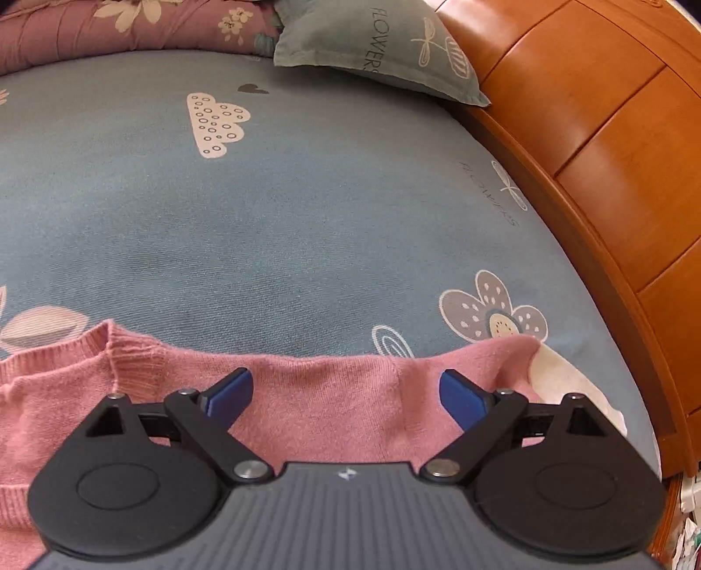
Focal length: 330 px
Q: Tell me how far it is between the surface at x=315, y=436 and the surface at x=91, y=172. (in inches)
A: 10.2 in
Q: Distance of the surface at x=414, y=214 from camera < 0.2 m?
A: no
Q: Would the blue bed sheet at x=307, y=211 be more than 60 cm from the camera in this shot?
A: no
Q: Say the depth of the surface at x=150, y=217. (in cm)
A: 19.5 cm
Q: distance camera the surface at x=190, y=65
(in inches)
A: 13.2 in
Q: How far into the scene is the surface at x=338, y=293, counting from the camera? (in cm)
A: 23.1 cm
